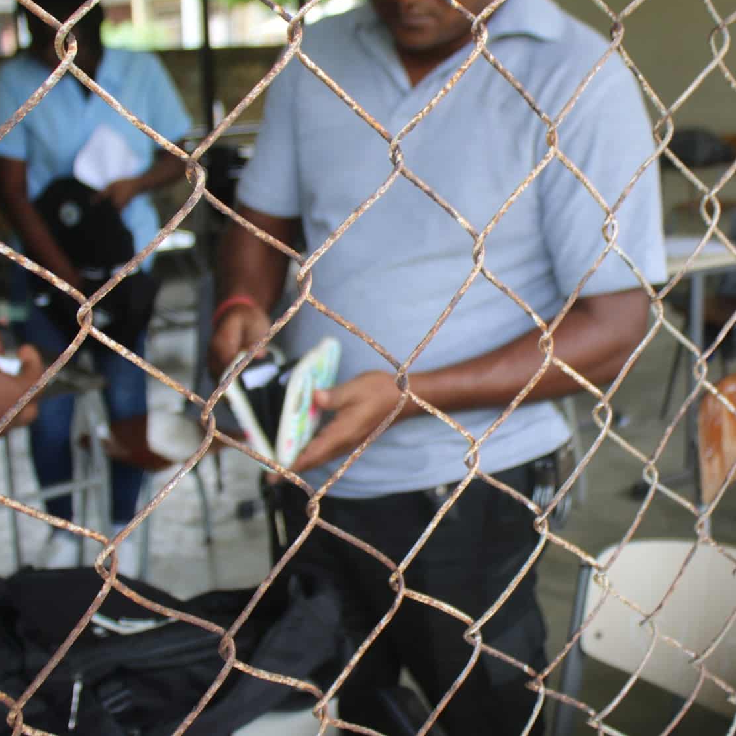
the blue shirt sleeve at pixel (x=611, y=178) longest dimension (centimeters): 29
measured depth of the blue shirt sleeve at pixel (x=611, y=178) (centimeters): 173
